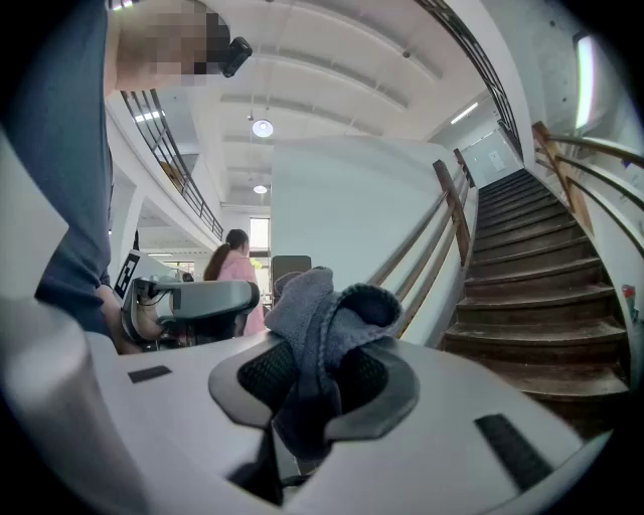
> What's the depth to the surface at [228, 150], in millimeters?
around 3949 mm
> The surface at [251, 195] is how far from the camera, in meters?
around 5.681 m
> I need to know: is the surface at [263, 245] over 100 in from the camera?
yes
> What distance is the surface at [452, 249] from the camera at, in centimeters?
around 136.6 cm
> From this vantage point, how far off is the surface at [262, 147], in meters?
around 4.049 m
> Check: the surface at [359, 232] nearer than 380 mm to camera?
no
